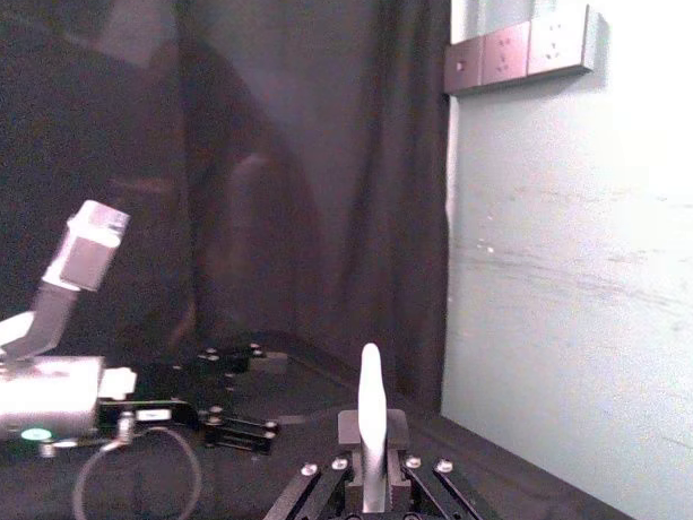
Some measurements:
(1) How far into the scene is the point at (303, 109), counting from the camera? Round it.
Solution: 82 cm
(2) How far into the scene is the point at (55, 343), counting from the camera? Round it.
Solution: 29 cm
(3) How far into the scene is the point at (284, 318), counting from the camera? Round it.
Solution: 90 cm
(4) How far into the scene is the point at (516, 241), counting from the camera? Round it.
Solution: 81 cm
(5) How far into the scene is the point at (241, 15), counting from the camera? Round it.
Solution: 75 cm
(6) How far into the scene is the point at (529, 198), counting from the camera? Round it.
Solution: 78 cm
